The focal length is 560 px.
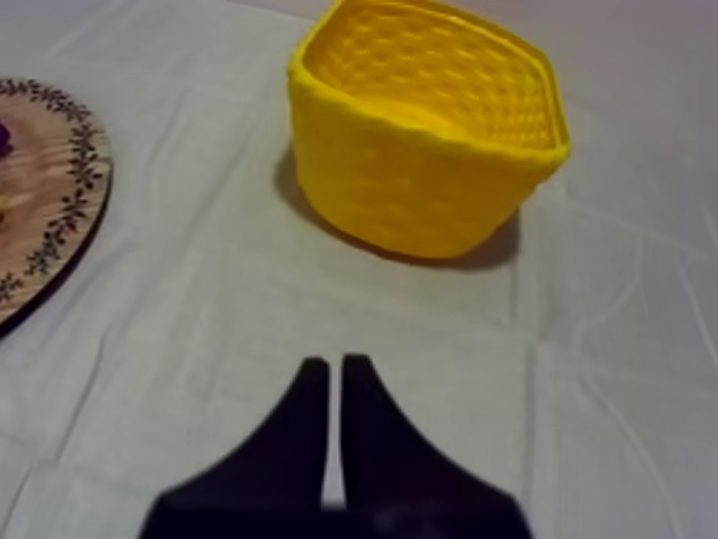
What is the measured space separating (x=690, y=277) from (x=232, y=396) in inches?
16.08

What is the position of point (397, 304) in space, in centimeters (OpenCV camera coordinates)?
(2.4, 2.2, 34.7)

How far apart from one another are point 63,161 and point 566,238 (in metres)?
0.391

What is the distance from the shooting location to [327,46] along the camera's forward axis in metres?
0.395

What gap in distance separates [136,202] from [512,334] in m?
0.264

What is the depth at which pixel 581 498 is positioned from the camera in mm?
282

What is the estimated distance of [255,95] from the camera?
1.527 ft

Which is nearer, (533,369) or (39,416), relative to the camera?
(39,416)

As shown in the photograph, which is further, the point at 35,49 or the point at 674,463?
the point at 35,49

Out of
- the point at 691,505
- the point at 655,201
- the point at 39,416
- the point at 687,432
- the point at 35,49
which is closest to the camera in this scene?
the point at 39,416

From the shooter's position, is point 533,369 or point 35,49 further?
point 35,49

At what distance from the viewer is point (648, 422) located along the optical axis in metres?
0.328

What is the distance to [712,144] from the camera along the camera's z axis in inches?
23.95

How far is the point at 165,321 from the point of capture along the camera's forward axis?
0.984 ft

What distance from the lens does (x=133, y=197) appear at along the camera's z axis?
0.356m

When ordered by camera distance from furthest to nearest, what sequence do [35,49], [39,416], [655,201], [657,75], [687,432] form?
[657,75] → [655,201] → [35,49] → [687,432] → [39,416]

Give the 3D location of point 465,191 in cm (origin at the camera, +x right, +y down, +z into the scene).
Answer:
(6.1, -4.5, 31.5)

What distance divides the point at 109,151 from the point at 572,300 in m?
0.352

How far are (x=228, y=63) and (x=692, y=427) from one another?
499 mm

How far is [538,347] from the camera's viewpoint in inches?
13.77

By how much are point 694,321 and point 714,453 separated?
12.5cm

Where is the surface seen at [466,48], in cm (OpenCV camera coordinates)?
(9.4, -19.4, 45.5)

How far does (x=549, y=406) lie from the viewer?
0.321 meters
